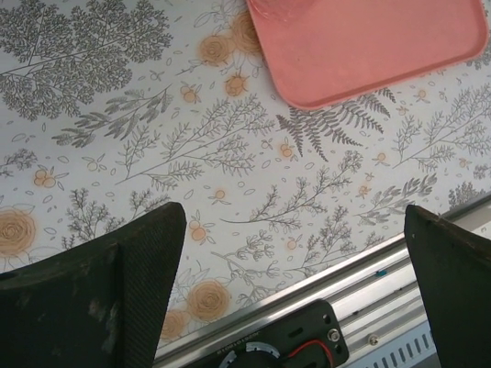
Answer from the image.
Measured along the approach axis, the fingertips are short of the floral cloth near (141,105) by 17 centimeters.
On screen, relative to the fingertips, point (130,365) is lower.
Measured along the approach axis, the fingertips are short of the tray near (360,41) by 27 centimeters.
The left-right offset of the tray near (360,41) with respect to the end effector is 7 centimeters right.
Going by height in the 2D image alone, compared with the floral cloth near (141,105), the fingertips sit lower.
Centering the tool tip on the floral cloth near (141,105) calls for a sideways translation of 14 centimeters left.
